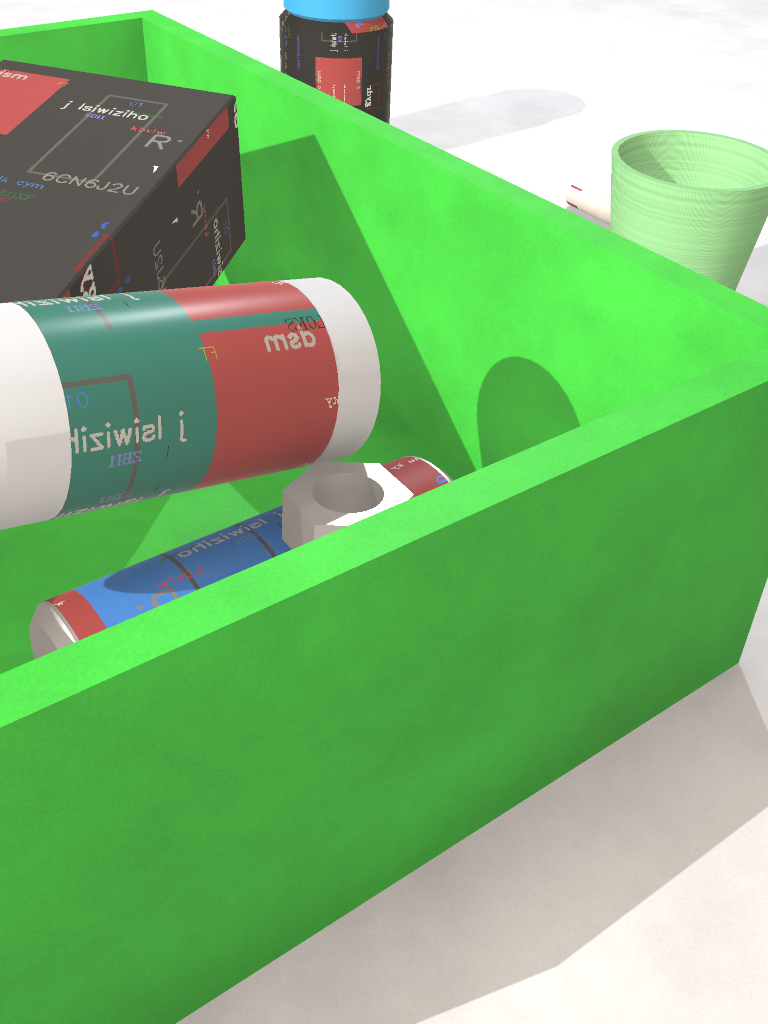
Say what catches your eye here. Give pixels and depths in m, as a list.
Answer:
- cup [690,213]: 0.476 m

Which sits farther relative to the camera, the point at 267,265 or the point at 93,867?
the point at 267,265

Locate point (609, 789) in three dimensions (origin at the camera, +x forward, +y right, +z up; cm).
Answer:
(31.4, 6.6, -8.1)

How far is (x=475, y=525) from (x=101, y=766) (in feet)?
0.287

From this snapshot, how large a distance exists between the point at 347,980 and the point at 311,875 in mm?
31

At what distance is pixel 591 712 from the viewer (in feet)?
1.006

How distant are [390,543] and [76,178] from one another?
0.699 ft

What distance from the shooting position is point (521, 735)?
28.7 cm

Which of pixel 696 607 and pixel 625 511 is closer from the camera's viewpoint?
pixel 625 511

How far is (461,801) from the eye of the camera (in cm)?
28.6

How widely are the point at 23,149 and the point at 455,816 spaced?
0.265m

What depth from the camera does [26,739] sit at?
177 mm

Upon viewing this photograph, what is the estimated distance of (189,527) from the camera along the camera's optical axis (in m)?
0.398

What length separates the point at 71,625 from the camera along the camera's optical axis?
0.281 m

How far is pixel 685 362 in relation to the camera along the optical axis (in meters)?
0.315

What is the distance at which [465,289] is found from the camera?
38.8 cm

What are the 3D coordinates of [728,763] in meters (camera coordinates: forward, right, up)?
(0.323, 0.104, -0.076)
